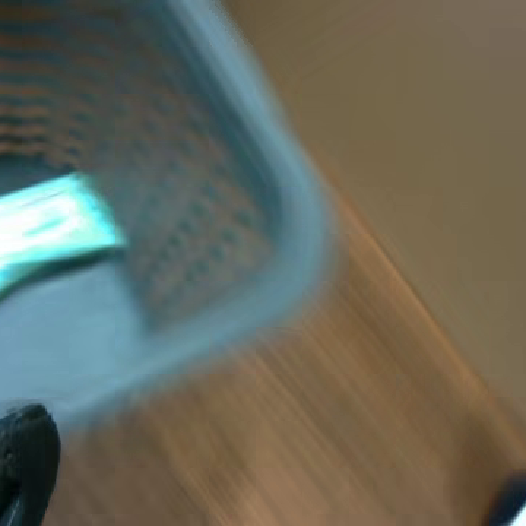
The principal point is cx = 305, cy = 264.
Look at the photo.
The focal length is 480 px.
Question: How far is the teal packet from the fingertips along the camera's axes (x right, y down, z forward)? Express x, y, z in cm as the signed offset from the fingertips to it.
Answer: (-23.8, -5.8, 29.6)

